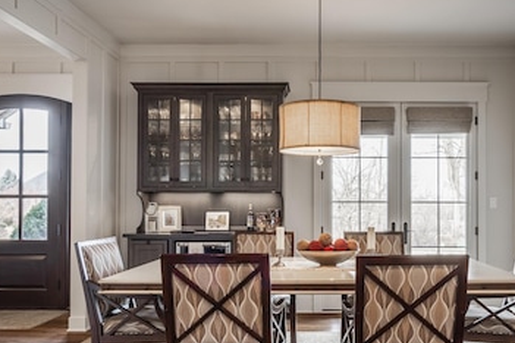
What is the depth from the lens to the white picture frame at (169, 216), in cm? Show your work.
Edges: (169, 204), (169, 232)
Physical size across the view: about 27.5 cm
Size in the image = 232 - 204 = 28 px
Focal length: about 520 px
Distance = focal length * physical size / size in the image = 520 * 27.5 / 28 = 510.7 cm
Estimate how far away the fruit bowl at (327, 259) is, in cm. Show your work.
Edges: (298, 252), (357, 251)
Physical size across the view: about 33.2 cm
Size in the image = sqrt((357 - 298)^2 + (252 - 251)^2) = 59 px
Distance = focal length * physical size / size in the image = 520 * 33.2 / 59 = 292.6 cm
